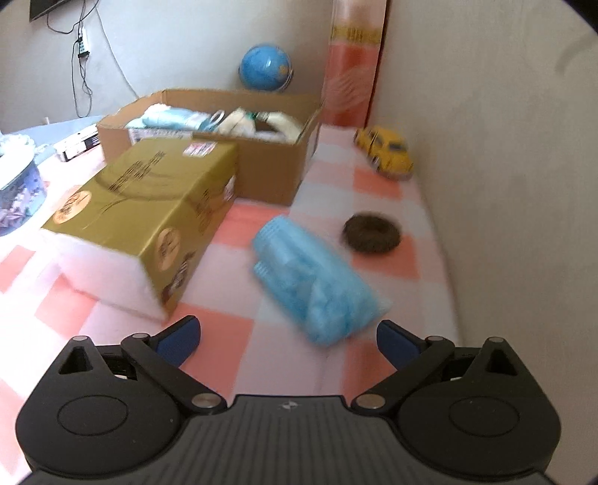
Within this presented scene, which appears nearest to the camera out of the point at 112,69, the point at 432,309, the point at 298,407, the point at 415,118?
the point at 298,407

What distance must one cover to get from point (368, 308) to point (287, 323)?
48 mm

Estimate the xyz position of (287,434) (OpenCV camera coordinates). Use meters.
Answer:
(-0.001, 0.035, 0.046)

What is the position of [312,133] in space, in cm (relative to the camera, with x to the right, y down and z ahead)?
(2.2, -11.7, 24.6)

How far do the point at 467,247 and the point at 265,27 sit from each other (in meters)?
1.20

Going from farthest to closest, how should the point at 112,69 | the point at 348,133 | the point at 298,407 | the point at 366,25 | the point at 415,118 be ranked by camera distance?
1. the point at 112,69
2. the point at 366,25
3. the point at 348,133
4. the point at 415,118
5. the point at 298,407

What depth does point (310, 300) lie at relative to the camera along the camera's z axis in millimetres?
149

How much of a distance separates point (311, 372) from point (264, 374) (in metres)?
0.03

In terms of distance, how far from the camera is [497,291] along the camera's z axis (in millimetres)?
142

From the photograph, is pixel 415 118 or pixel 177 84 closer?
pixel 415 118

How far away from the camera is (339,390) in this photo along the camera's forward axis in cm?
13.4

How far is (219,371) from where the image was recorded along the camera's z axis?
0.452ft

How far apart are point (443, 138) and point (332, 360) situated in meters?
0.26

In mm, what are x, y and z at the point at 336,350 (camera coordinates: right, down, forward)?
(27, 54, 152)

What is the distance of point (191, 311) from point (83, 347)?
9.4 cm

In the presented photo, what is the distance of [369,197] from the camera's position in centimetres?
26.6

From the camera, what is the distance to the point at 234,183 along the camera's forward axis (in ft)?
0.73

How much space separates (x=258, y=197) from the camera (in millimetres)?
243

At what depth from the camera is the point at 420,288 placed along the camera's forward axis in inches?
7.40

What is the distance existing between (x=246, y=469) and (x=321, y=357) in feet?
0.39

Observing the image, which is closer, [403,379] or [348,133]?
[403,379]

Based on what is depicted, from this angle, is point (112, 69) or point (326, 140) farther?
point (112, 69)

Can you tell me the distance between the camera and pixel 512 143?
133mm
